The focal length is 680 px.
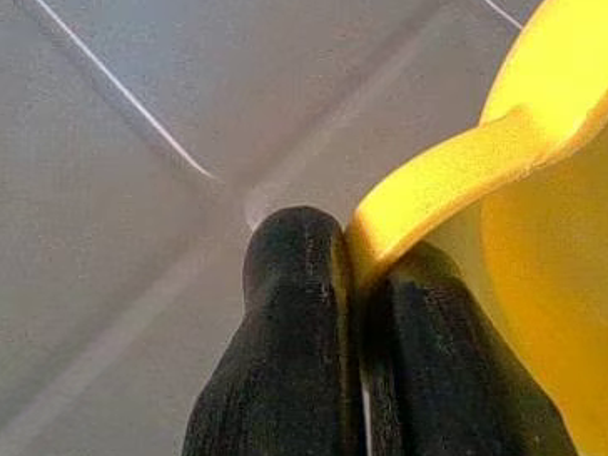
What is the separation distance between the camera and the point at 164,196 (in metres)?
0.147

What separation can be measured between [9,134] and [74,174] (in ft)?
0.060

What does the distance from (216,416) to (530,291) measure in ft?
0.295

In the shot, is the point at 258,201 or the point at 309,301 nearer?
the point at 309,301

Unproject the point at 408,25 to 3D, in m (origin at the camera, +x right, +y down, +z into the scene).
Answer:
(0.029, -0.057, 0.189)

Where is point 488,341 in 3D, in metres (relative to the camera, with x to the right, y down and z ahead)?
(0.019, 0.012, 0.069)

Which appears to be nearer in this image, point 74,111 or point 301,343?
point 301,343

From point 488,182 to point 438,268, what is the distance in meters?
0.012

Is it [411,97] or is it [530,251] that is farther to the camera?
[411,97]

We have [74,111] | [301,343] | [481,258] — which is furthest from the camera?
[74,111]

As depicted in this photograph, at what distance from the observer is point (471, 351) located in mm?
67

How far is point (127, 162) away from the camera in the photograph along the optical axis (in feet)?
0.492

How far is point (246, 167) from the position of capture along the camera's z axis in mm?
155

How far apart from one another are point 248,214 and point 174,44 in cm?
5.2

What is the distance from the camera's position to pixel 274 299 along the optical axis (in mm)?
73

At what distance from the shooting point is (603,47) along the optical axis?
0.079m

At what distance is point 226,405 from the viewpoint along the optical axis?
6.3 centimetres

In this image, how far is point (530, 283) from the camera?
135 mm

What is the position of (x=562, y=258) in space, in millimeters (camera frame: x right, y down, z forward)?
(52, 6, 136)

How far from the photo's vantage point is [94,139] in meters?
0.152

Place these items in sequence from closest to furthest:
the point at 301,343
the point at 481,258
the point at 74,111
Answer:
the point at 301,343 → the point at 481,258 → the point at 74,111

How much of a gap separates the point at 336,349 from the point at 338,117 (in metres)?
0.108
